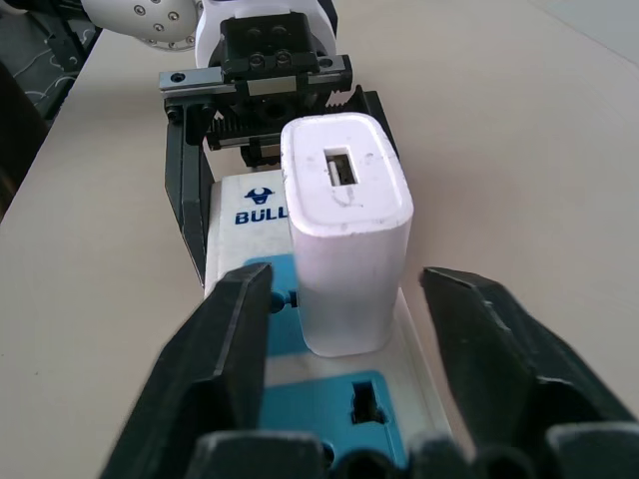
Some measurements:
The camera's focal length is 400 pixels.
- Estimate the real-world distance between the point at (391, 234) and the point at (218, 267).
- 6 cm
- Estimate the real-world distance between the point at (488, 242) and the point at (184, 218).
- 12 cm
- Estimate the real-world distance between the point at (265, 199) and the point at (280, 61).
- 5 cm
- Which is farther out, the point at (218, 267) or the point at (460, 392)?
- the point at (218, 267)
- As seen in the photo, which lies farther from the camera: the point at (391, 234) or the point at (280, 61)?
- the point at (280, 61)
